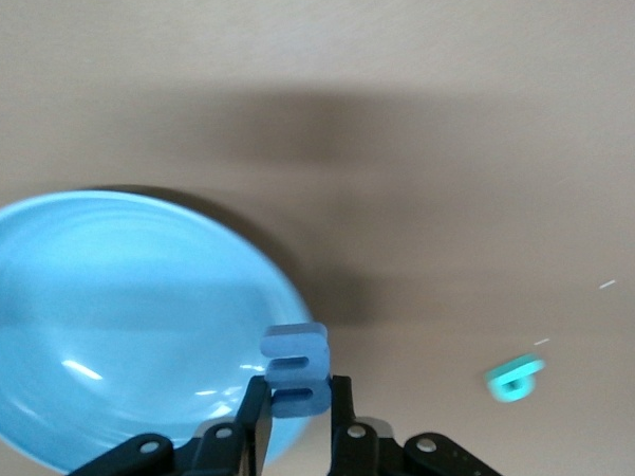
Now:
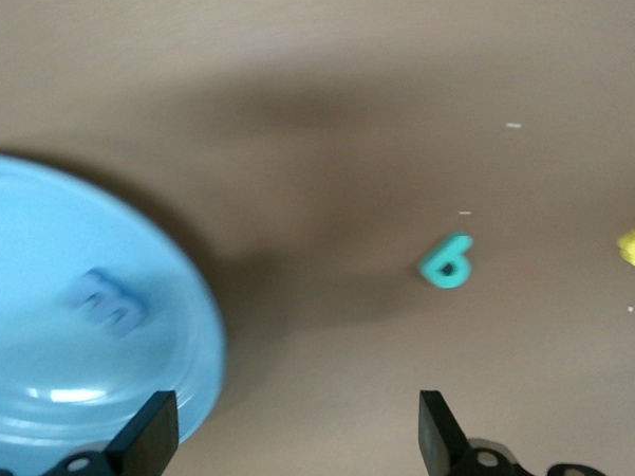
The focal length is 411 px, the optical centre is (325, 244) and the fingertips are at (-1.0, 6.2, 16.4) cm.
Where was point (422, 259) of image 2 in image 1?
[490, 372]
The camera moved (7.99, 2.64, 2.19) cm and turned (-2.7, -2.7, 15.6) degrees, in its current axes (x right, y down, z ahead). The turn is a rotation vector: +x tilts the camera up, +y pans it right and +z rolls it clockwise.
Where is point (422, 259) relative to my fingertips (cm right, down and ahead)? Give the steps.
Match in image 1: (490, 372)
Lens distortion: small
Without the rotation = (490, 372) rotated by (2.7, 2.7, -15.6) degrees = (537, 302)
Disparity in x = 537 - 422 = 115 px
Pixels from centre = 537 - 325 = 212 px
Depth = (focal length * move right - pixels from centre * move ahead) / disparity = (411 * 7.99 - 212 * 2.19) / 115 = (3283.89 - 464.28) / 115 = 2819.61 / 115 = 24.5 cm
Right of the camera = (x - centre x) * depth / focal length = (422 - 325) * 24.5 / 411 = 5.8 cm
Down from the camera = (y - centre y) * depth / focal length = (259 - 244) * 24.5 / 411 = 0.9 cm
From the fingertips = (right, down, depth) - fingertips = (5.8, 0.9, 24.5) - (-1.0, 6.2, 16.4) = (6.8, -5.3, 8.1) cm
Between the fingers? no
